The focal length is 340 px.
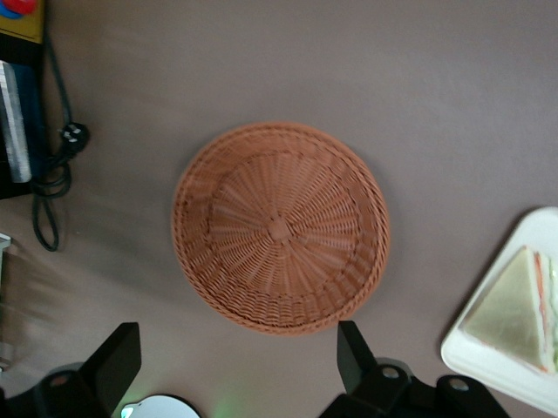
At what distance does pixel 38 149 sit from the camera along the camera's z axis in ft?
1.659

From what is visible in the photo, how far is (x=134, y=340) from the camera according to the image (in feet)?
0.463

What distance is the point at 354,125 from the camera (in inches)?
17.58

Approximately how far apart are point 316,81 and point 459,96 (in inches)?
7.03

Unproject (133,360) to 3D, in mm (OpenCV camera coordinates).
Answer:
(-61, 61, 139)

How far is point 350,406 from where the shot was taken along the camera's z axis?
0.274 feet

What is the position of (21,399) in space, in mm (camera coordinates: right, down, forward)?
(-76, 55, 100)

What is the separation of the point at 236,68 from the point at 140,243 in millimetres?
313

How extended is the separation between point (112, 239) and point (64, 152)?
15.1 centimetres

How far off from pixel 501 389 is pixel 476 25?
1.642 ft

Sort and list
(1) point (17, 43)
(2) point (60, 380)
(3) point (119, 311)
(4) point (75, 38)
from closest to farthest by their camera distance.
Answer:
(2) point (60, 380) < (1) point (17, 43) < (4) point (75, 38) < (3) point (119, 311)

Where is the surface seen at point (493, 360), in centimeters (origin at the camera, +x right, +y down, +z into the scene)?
(30.8, 21.5, 48.8)

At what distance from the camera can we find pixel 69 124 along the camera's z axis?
497 mm

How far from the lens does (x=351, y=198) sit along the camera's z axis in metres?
0.458

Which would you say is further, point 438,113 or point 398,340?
point 398,340

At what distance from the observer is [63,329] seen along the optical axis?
627 mm

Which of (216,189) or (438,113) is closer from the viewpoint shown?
(438,113)

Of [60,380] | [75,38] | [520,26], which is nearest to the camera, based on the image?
[60,380]

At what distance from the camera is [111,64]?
19.13 inches

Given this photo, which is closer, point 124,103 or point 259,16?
point 259,16

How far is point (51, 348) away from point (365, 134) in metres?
0.691

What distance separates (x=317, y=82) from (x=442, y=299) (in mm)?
351

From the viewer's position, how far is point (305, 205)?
47.4cm
